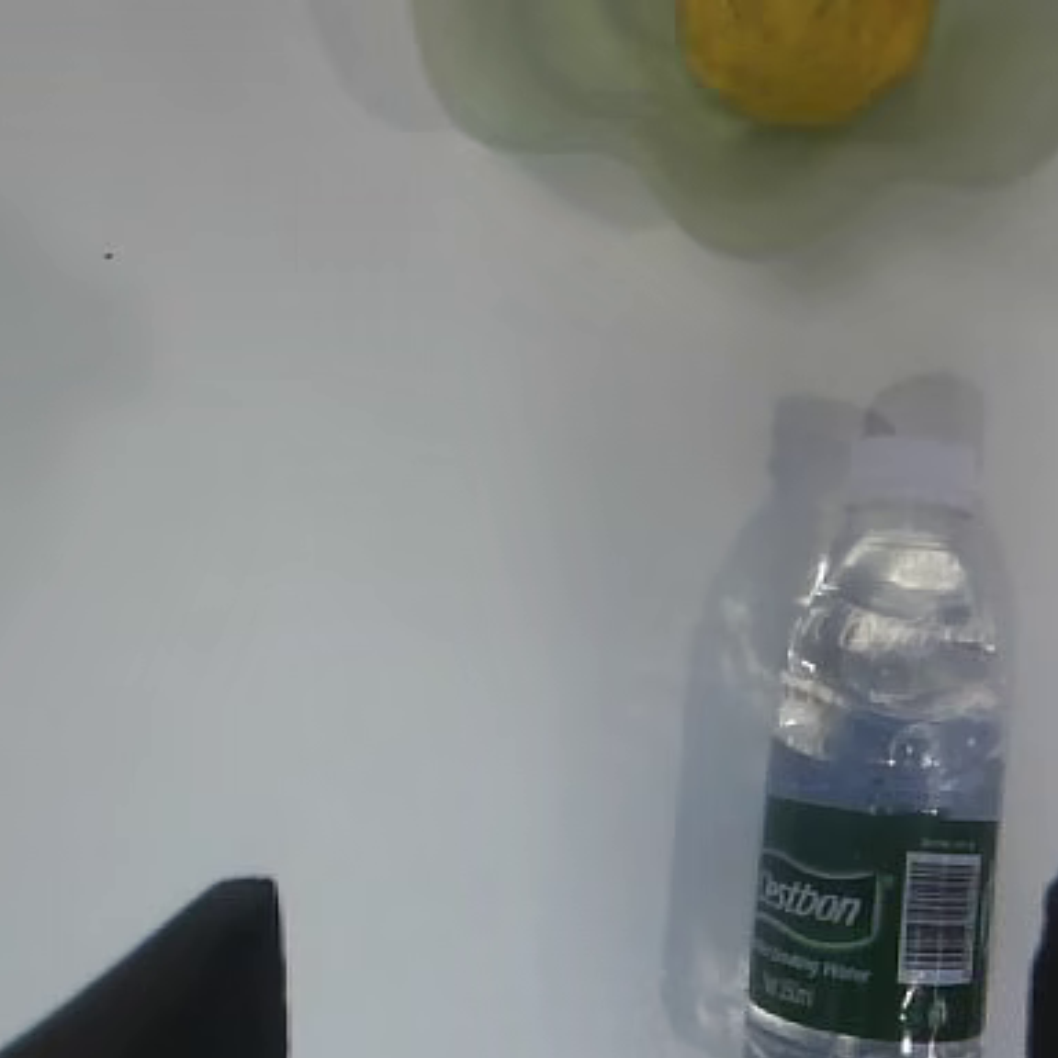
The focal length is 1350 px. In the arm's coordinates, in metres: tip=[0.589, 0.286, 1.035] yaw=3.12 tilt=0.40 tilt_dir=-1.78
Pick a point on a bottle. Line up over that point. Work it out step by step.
Bottle: pixel (885, 772)
Spot straight below the gripper: (570, 756)
Offset right in the picture ≈ 0.074 m
Offset up in the picture ≈ 0.001 m
Picture right, in the arm's axes = (cos(yaw), sin(yaw)) = (cos(3.12), sin(3.12)) = (-1.000, 0.022)
Picture up, in the arm's axes = (-sin(yaw), cos(yaw)) = (-0.022, -1.000)
Move = offset right × picture right + offset up × picture up = 0.074 × (-1.000, 0.022) + 0.001 × (-0.022, -1.000) = (-0.074, 0.001) m
New position = tip + move = (0.589, 0.286) + (-0.074, 0.001) = (0.515, 0.287) m
Distance to move = √((-0.074)² + 0.001²) = 0.074 m
Already lined up (within 0.02 m)? 0.074 ≥ 0.02, so no
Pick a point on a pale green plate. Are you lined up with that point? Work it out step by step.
Pale green plate: pixel (535, 75)
Spot straight below the gripper: (570, 756)
Offset right in the picture ≈ -0.012 m
Offset up in the picture ≈ 0.188 m
Picture right, in the arm's axes = (cos(yaw), sin(yaw)) = (cos(3.12), sin(3.12)) = (-1.000, 0.022)
Picture up, in the arm's axes = (-sin(yaw), cos(yaw)) = (-0.022, -1.000)
Move = offset right × picture right + offset up × picture up = -0.012 × (-1.000, 0.022) + 0.188 × (-0.022, -1.000) = (0.008, -0.188) m
New position = tip + move = (0.589, 0.286) + (0.008, -0.188) = (0.597, 0.098) m
Distance to move = √(0.008² + (-0.188)²) = 0.188 m
Lined up (within 0.02 m)? 0.188 ≥ 0.02, so no
